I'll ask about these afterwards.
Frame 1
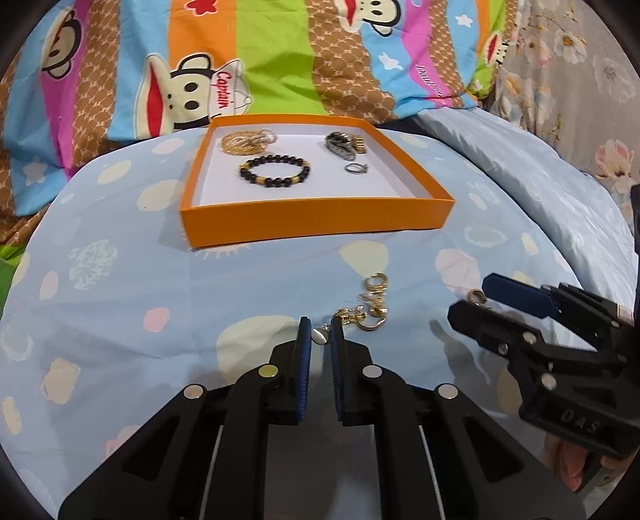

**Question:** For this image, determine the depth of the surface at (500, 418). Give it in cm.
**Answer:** 9.8cm

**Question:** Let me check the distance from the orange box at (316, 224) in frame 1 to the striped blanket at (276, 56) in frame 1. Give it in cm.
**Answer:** 40.3cm

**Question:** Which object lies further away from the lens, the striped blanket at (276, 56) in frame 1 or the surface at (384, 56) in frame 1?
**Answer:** the surface at (384, 56) in frame 1

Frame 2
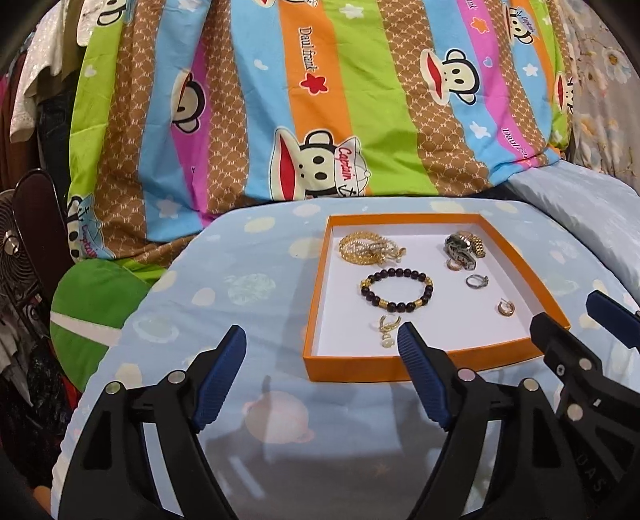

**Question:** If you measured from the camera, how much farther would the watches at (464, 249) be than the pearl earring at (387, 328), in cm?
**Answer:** 6.1cm

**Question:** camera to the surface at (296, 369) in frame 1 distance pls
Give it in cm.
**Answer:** 8.3cm

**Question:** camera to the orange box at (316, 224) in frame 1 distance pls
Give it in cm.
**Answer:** 16.6cm

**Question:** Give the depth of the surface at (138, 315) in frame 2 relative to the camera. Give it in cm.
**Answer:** 23.0cm

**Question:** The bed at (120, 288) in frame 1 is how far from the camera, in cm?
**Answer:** 12.5cm

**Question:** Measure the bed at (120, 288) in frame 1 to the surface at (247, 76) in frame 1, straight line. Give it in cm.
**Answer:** 41.5cm

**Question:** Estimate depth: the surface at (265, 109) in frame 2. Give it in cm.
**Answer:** 45.9cm

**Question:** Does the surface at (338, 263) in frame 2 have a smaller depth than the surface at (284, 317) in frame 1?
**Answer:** no

